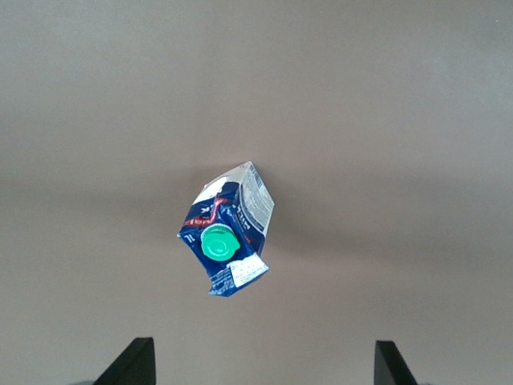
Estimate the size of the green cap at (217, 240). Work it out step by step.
Real size ≈ 3.5 cm
Endpoints: (210, 225), (227, 259)
Size in pixels = √((227 - 210)² + (259 - 225)²) = 38 px
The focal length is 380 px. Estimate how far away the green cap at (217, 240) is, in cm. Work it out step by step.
Depth = focal length × real size / size in pixels = 380 × 3.5 / 38 = 35.0 cm
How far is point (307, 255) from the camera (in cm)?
55.4
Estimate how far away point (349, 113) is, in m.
0.49
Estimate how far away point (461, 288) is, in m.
0.58
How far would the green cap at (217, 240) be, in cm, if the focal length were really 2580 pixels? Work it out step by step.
Depth = focal length × real size / size in pixels = 2580 × 3.5 / 38 = 237.6 cm
